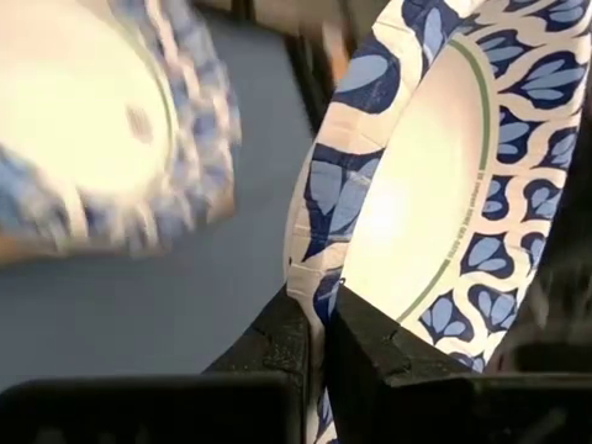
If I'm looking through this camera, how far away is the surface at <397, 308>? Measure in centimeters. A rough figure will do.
That's 17 cm.
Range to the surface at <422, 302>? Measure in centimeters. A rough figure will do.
Depth: 18 cm.
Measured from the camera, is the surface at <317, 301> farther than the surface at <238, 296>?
no
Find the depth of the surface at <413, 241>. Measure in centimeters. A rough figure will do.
17 cm or so.
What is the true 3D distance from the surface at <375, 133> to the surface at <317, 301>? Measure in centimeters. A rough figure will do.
That's roughly 4 cm.
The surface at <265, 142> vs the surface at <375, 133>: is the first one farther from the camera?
yes
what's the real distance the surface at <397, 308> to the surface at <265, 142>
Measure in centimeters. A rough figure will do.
33 cm or so.
